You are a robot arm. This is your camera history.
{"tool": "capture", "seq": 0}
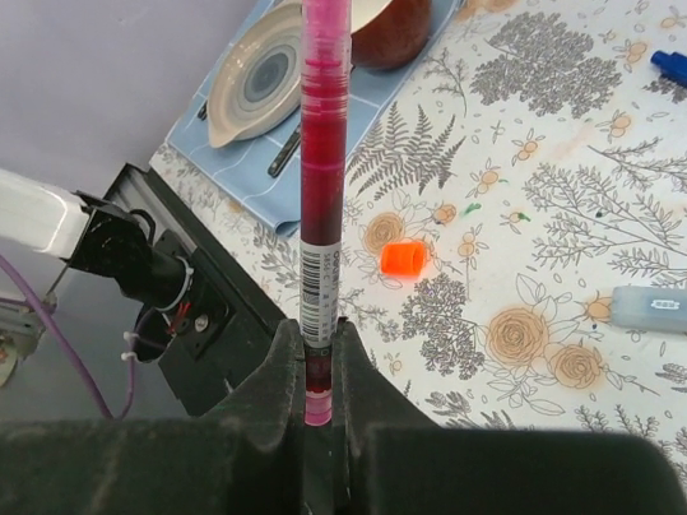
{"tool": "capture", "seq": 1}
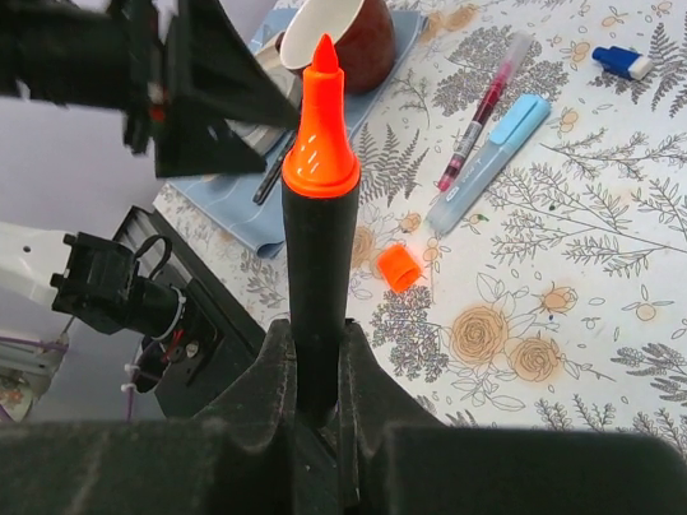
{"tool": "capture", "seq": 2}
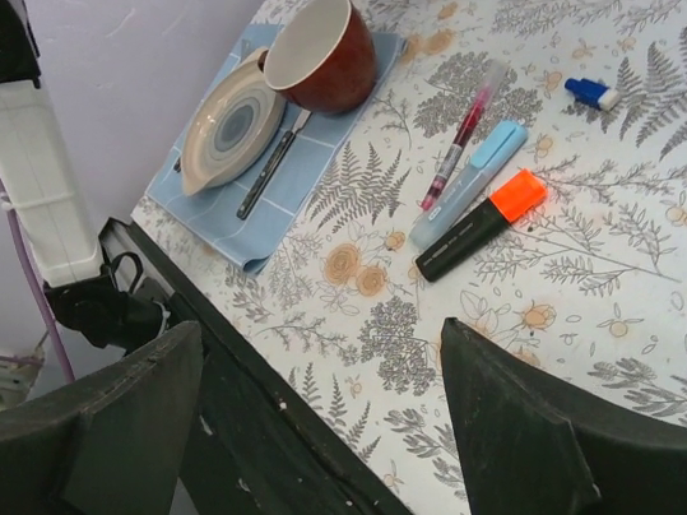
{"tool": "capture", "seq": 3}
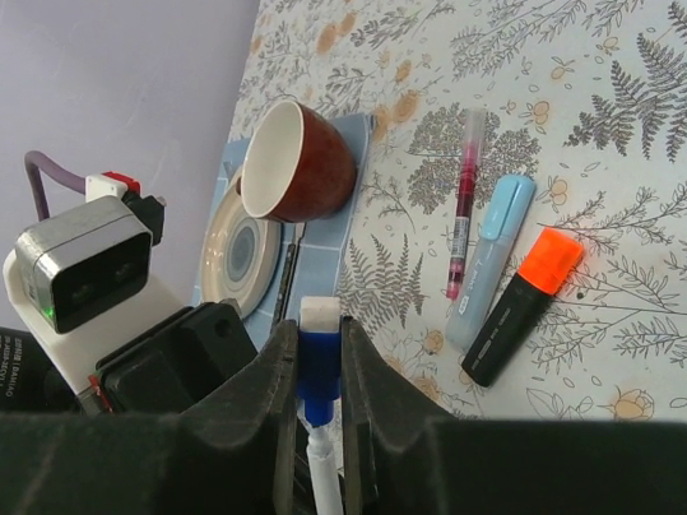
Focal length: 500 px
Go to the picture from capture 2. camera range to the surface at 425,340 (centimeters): 37.0
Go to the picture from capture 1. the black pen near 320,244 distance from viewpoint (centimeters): 10.4
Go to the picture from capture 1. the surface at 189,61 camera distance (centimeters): 26.2
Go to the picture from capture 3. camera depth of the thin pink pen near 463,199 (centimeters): 36.4
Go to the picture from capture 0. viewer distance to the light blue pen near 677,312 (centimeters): 27.5
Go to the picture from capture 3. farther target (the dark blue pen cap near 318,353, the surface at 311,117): surface at 311,117
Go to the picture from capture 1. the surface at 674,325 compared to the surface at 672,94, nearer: surface at 674,325
